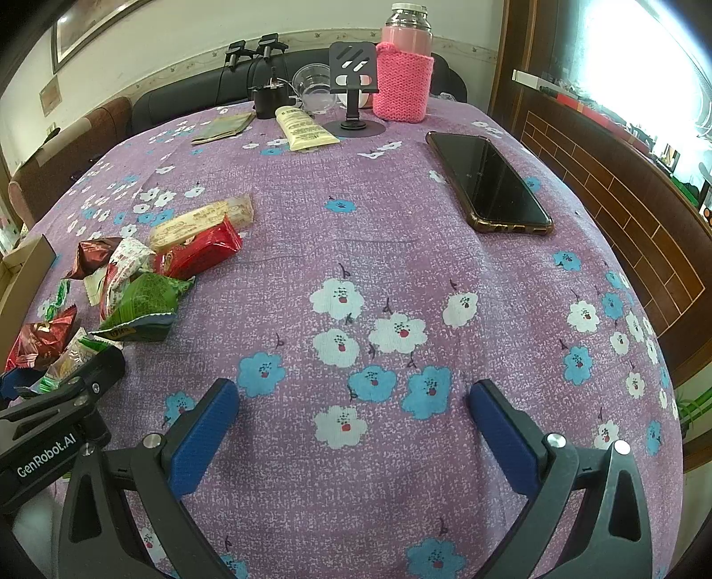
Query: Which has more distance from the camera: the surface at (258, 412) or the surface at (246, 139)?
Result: the surface at (246, 139)
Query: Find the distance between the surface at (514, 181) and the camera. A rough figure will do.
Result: That's 0.20 m.
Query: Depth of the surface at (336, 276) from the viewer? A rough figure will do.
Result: About 0.15 m from the camera.
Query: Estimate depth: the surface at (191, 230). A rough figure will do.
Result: Roughly 0.17 m.
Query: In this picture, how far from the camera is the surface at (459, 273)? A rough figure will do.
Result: About 0.15 m from the camera.
